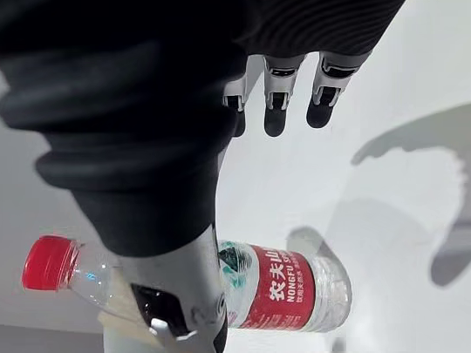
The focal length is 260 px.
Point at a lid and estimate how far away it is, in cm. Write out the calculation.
Location: (50, 261)
Opposite edges: (27, 257), (71, 270)
Size in pixels = sqrt((71 - 27)^2 + (270 - 257)^2) = 46 px
Actual size: about 2.7 cm
Depth = focal length * actual size / size in pixels = 260 * 2.7 / 46 = 15.3 cm
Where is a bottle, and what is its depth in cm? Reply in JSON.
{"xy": [278, 289], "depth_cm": 17.2}
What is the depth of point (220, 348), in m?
0.09
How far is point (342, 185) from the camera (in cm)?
21.3
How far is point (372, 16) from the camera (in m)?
0.07
